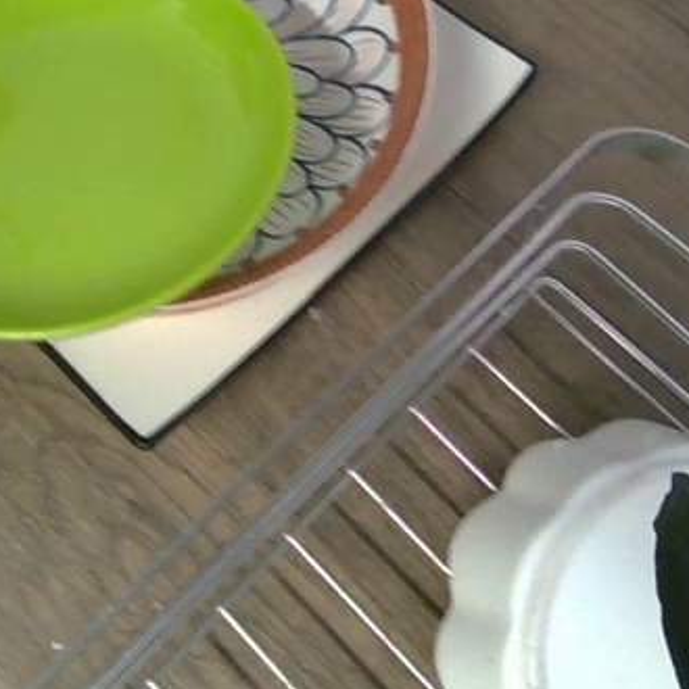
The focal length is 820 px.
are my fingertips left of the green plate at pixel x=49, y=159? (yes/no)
no
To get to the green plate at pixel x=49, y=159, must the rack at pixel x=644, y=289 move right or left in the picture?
left
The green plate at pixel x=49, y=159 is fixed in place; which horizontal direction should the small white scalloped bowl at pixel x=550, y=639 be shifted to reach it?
left
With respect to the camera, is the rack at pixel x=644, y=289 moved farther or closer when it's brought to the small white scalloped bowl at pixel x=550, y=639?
closer
